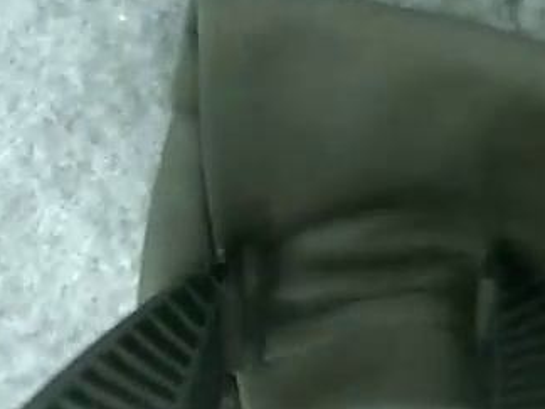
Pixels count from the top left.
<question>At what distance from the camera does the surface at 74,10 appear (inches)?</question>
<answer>4.8</answer>
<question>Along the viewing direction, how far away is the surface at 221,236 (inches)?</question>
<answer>4.8</answer>
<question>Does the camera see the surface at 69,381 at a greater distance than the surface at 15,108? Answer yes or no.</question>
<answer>No.</answer>
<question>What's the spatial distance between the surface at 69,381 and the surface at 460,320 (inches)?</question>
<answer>2.3</answer>
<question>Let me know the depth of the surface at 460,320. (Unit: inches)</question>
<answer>4.8</answer>
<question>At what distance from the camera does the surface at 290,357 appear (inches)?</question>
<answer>4.9</answer>
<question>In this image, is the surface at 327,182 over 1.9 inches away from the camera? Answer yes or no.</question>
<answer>Yes.</answer>
